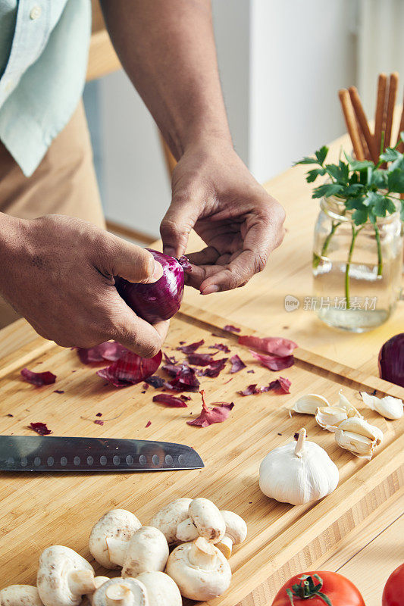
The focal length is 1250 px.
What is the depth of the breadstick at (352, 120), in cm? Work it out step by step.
Edge pixels: (342, 89), (361, 161)
Actual size ≈ 6.8 cm
Size in pixels = √((361 - 342)² + (161 - 89)²) = 74 px
Depth = focal length × actual size / size in pixels = 1250 × 6.8 / 74 = 114.9 cm
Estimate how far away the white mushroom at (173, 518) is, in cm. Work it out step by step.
Edge pixels: (191, 499), (160, 531)
Actual size ≈ 2.9 cm
Size in pixels = √((191 - 160)² + (531 - 499)²) = 45 px
Depth = focal length × actual size / size in pixels = 1250 × 2.9 / 45 = 80.6 cm
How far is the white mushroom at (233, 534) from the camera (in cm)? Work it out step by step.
Edge pixels: (235, 513), (227, 558)
Actual size ≈ 3.1 cm
Size in pixels = √((235 - 227)² + (558 - 513)²) = 46 px
Depth = focal length × actual size / size in pixels = 1250 × 3.1 / 46 = 84.2 cm
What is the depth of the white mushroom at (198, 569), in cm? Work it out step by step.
Edge pixels: (181, 544), (218, 596)
Actual size ≈ 4.1 cm
Size in pixels = √((218 - 181)² + (596 - 544)²) = 64 px
Depth = focal length × actual size / size in pixels = 1250 × 4.1 / 64 = 80.1 cm
